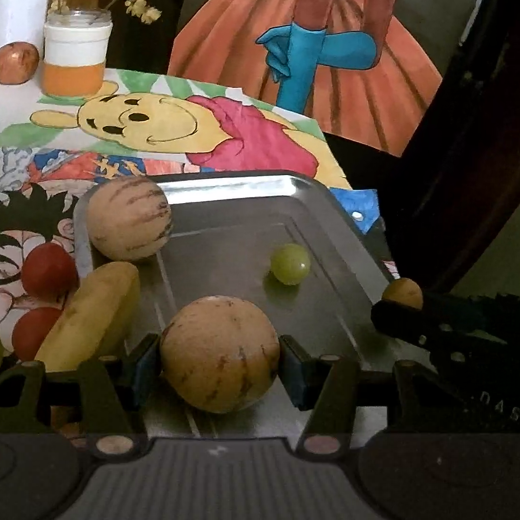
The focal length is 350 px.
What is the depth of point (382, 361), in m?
0.197
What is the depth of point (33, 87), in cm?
38.0
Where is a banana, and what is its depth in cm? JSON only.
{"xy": [94, 315], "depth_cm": 13.7}
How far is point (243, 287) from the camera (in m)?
0.221
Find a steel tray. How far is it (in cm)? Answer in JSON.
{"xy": [339, 232], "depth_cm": 26.4}
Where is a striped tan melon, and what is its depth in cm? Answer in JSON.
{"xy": [220, 353], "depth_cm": 12.5}
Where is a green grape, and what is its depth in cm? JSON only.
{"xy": [290, 264], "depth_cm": 21.7}
